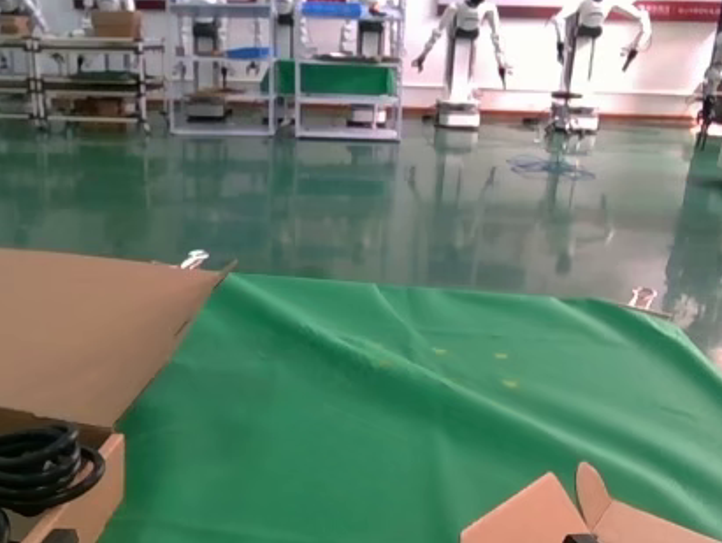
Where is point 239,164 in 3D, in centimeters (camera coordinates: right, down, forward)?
(-73.6, -64.7, 411.8)

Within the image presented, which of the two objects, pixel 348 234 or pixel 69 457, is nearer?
pixel 69 457

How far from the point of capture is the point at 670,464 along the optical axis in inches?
20.60

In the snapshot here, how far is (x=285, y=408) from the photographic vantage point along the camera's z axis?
1.821 ft

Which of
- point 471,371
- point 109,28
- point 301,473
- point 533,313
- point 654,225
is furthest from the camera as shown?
point 109,28

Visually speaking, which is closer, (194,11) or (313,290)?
(313,290)

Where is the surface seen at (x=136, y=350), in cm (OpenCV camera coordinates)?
(-16.3, 5.7, 48.8)

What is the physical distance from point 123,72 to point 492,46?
2.64 m

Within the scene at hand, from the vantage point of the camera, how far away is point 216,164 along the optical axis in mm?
4097

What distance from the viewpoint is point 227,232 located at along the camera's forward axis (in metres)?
3.03

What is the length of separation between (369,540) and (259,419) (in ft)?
0.50

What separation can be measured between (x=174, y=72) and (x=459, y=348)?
4773 millimetres

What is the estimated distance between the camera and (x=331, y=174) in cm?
399.1

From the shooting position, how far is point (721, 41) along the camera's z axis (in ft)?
14.31

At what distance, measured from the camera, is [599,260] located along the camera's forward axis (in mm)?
2920

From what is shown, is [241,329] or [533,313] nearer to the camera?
[241,329]

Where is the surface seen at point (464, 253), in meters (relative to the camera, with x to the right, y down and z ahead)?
(0.426, -0.073, 2.926)

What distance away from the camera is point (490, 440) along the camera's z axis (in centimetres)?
53.3

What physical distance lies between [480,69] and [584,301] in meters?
4.63

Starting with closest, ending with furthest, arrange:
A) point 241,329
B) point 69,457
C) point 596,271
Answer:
point 69,457, point 241,329, point 596,271

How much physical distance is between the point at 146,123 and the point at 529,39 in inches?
111.28

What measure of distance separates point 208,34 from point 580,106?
266.2 cm

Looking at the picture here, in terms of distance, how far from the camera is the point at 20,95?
500.3cm
